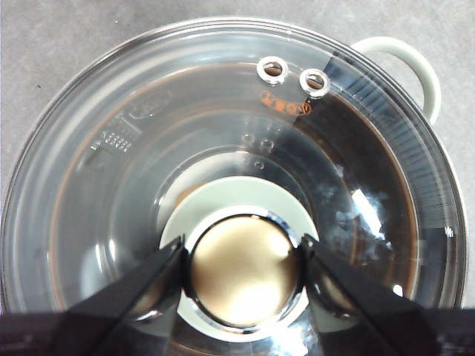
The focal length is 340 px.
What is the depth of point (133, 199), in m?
0.228
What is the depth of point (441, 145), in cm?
18.3
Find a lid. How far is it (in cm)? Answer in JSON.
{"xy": [198, 103], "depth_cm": 20.8}
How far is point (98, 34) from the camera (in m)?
0.319
